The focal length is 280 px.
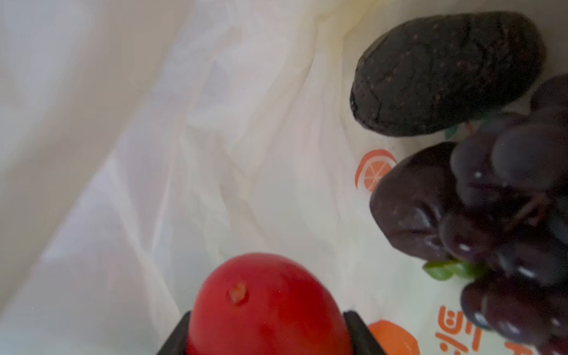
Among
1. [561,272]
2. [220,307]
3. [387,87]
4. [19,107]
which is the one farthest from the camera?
[19,107]

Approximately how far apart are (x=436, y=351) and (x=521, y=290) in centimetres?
9.0

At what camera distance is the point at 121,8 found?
33.8cm

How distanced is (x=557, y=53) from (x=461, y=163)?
74mm

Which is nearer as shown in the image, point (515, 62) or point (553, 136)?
point (553, 136)

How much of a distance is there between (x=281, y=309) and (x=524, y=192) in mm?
81

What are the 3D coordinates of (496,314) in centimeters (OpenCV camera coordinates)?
(7.6, 4.6, 10.4)

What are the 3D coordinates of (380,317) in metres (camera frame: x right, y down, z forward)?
(0.064, 0.088, 0.191)

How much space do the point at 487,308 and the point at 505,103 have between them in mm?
79

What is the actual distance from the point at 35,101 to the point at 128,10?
6.34 inches

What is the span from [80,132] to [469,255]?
0.456m

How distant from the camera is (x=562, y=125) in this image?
0.273 ft

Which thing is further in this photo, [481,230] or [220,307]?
[481,230]

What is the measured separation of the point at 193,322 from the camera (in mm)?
71

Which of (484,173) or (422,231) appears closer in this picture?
(484,173)

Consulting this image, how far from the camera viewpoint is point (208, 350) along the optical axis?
0.065 metres

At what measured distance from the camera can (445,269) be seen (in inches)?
5.77

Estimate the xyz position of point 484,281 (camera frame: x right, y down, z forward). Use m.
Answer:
(0.079, 0.039, 0.115)

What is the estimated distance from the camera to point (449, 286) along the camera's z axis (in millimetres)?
181

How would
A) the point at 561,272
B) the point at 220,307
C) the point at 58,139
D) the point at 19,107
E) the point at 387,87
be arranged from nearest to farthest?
the point at 220,307, the point at 561,272, the point at 387,87, the point at 19,107, the point at 58,139

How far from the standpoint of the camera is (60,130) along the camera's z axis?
0.362 m

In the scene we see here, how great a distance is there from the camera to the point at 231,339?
64mm

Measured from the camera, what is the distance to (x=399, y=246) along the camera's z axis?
6.19 inches
